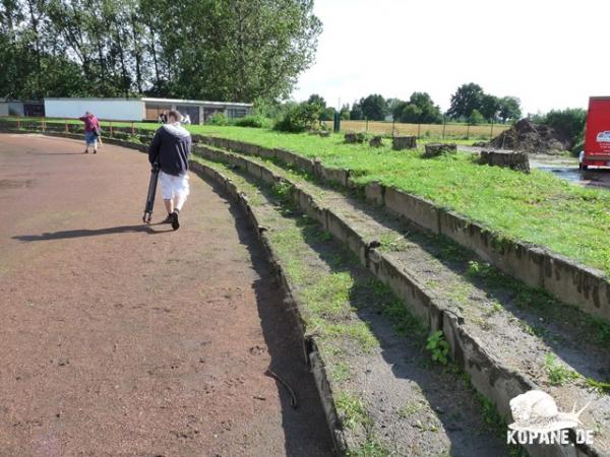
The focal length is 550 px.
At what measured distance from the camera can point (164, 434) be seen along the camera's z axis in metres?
3.41

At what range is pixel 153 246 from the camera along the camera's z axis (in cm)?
787

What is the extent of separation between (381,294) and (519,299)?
1.26 m

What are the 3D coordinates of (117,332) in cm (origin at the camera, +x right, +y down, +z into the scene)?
(-168, 93, 491)

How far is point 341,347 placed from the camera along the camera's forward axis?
4.10 m

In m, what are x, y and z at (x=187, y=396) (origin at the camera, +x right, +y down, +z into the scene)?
(-0.82, 1.18, 3.84)

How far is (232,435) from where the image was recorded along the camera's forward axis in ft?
11.2

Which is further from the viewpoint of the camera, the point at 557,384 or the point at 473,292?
the point at 473,292

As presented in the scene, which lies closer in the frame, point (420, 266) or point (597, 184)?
point (420, 266)

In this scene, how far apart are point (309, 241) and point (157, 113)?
4146 cm

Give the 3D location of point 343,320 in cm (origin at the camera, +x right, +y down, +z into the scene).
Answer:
(32, 77, 459)

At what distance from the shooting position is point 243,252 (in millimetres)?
7664

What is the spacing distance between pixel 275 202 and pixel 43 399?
6.69 m

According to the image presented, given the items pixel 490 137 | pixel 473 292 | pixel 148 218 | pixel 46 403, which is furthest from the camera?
pixel 490 137

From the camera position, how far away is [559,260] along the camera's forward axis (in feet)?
13.0

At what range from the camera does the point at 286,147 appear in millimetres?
15008

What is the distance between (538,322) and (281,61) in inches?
2004

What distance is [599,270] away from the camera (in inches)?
145

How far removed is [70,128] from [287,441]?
37.1m

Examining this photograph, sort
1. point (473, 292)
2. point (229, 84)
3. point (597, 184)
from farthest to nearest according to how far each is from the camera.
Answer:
1. point (229, 84)
2. point (597, 184)
3. point (473, 292)

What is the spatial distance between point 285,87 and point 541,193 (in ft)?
163

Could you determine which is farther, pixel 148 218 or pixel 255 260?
pixel 148 218

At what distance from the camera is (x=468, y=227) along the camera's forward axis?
5.34 metres
